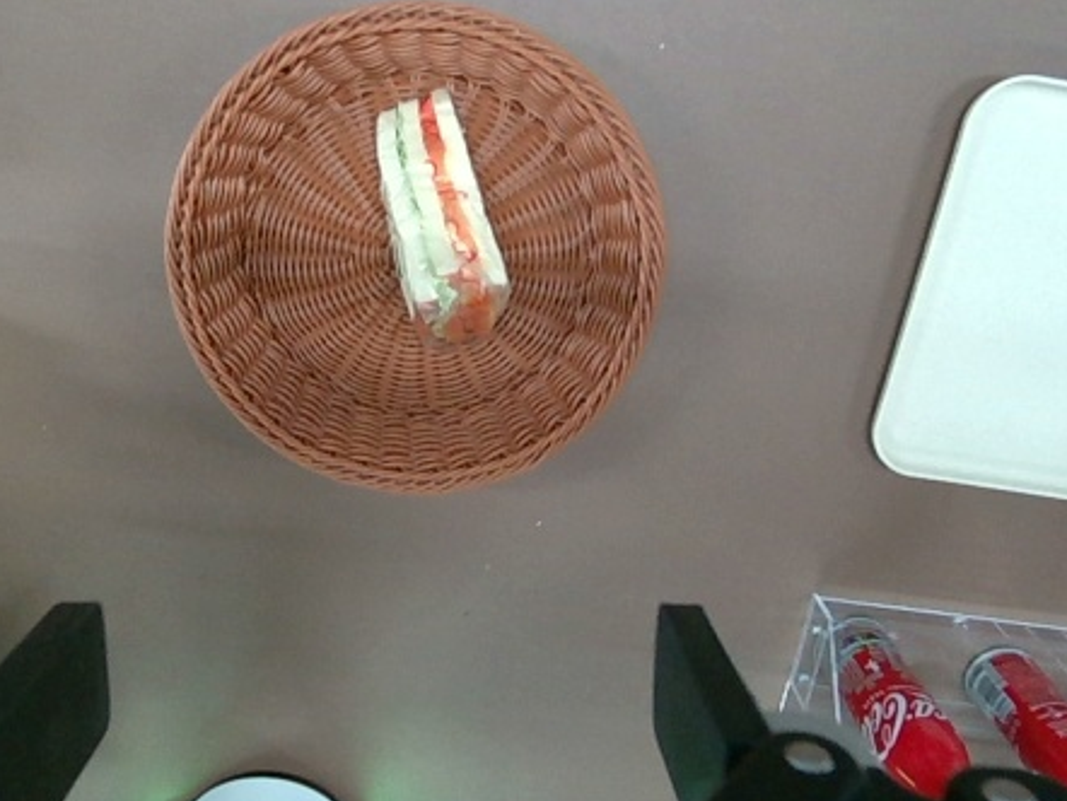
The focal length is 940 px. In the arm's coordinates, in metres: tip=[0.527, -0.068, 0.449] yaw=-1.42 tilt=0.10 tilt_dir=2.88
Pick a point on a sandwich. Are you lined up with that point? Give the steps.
Sandwich: pixel (442, 213)
Going straight down, the gripper lands at: (454, 260)
Error right in the image ≈ -0.007 m
Error up in the image ≈ 0.020 m
Image right, in the arm's axes = (cos(yaw), sin(yaw)) = (cos(-1.42), sin(-1.42)) = (0.150, -0.989)
Image up, in the arm's axes = (-sin(yaw), cos(yaw)) = (0.989, 0.150)
Move = error right × image right + error up × image up = -0.007 × (0.150, -0.989) + 0.020 × (0.989, 0.150) = (0.019, 0.010) m
Target = tip + move = (0.527, -0.068) + (0.019, 0.010) = (0.546, -0.058) m
Length of the move = √(0.019² + 0.010²) = 0.021 m
Lined up (within 0.02 m)? 0.021 ≥ 0.02, so no
